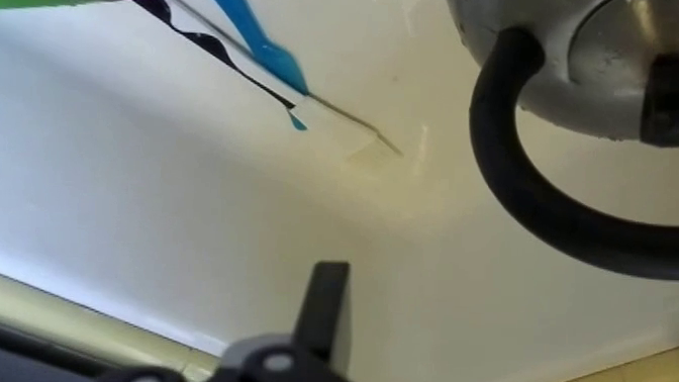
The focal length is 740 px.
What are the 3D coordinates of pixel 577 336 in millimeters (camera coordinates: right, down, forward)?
(149, 91, 451)

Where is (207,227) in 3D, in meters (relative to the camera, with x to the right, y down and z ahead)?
(-0.089, 0.025, 0.514)

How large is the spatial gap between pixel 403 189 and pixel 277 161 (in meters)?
0.100

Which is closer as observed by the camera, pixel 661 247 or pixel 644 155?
pixel 661 247

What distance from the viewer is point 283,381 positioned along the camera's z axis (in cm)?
11.1

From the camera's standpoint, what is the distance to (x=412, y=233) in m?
0.592

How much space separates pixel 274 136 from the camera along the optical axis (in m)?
0.540

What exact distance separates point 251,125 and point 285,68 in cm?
5.9

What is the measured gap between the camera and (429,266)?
578mm

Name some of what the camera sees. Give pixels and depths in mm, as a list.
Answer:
- lid (647,25): 267 mm

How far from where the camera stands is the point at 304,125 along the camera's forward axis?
0.530 m

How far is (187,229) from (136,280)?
1.92 inches

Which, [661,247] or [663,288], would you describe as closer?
[661,247]

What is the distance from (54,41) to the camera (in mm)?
474

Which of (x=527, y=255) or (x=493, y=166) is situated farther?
(x=527, y=255)

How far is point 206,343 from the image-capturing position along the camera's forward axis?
494 millimetres

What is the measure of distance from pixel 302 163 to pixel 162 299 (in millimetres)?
145

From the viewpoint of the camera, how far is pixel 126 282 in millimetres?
469
